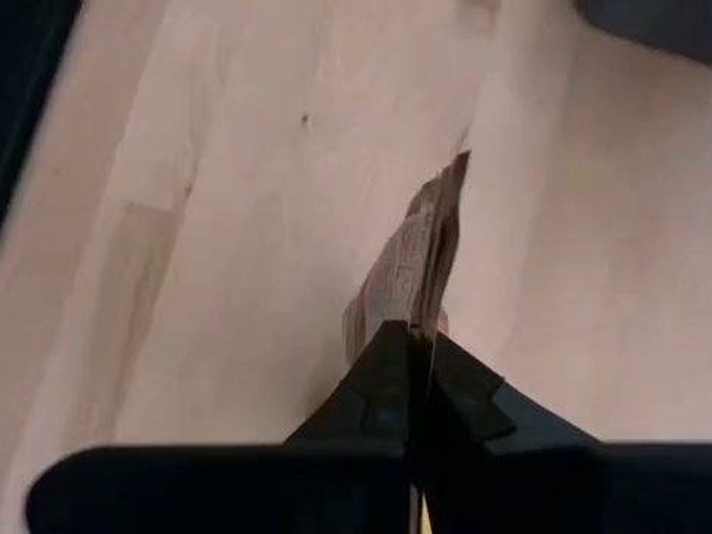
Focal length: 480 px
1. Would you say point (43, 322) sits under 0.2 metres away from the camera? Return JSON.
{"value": false}
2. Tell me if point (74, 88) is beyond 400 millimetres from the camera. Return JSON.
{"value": false}
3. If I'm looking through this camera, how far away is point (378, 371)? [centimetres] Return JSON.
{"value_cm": 7.9}
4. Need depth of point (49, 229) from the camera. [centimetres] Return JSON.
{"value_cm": 25.3}
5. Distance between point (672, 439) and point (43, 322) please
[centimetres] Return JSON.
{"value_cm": 33.7}
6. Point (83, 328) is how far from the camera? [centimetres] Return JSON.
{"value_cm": 25.0}
